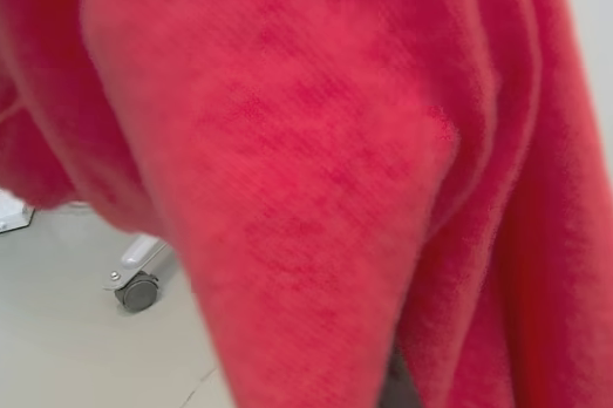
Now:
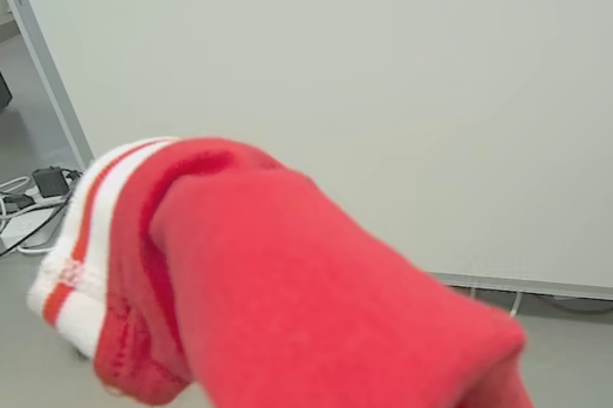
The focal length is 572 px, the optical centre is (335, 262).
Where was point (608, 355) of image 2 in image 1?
out of view
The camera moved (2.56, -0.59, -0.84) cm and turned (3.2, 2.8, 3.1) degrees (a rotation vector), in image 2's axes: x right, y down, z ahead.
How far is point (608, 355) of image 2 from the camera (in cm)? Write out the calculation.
In image 1: out of view, so can't triangulate
Estimated depth ~ 73.0 cm
